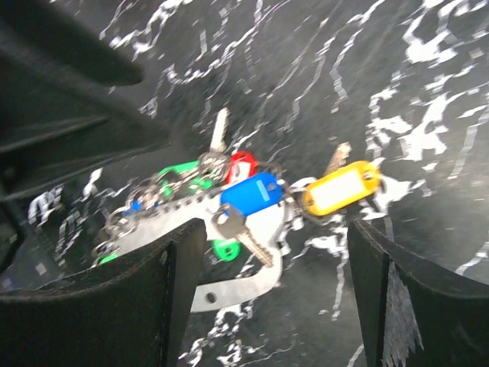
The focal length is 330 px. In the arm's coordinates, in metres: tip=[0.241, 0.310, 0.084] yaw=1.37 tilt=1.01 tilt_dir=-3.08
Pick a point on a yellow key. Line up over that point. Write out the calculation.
Yellow key: pixel (351, 183)
Going straight down, the gripper lands at: (320, 222)
Offset right in the image: about 0.021 m
Offset up in the image: about 0.024 m
Image right, in the arm's axes = (cos(yaw), sin(yaw)) = (cos(1.37), sin(1.37)) = (0.199, 0.980)
Image up, in the arm's axes = (-sin(yaw), cos(yaw)) = (-0.980, 0.199)
Move = offset right * image right + offset up * image up = 0.021 * (0.199, 0.980) + 0.024 * (-0.980, 0.199) = (-0.019, 0.025) m
Goal = tip + move = (0.241, 0.310) + (-0.019, 0.025) = (0.222, 0.335) m
Length of the move = sqrt((-0.019)^2 + 0.025^2) = 0.031 m
Lined up already (within 0.02 m)? 0.031 >= 0.02, so no
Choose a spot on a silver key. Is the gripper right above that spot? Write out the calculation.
Silver key: pixel (231, 228)
Going straight down, the gripper lands at: (320, 222)
Offset right in the image: about -0.060 m
Offset up in the image: about -0.004 m
Image right, in the arm's axes = (cos(yaw), sin(yaw)) = (cos(1.37), sin(1.37)) = (0.199, 0.980)
Image up, in the arm's axes = (-sin(yaw), cos(yaw)) = (-0.980, 0.199)
Move = offset right * image right + offset up * image up = -0.060 * (0.199, 0.980) + (-0.004) * (-0.980, 0.199) = (-0.008, -0.060) m
Goal = tip + move = (0.241, 0.310) + (-0.008, -0.060) = (0.233, 0.250) m
Length of the move = sqrt((-0.008)^2 + (-0.060)^2) = 0.061 m
Lined up (within 0.02 m)? 0.061 >= 0.02, so no
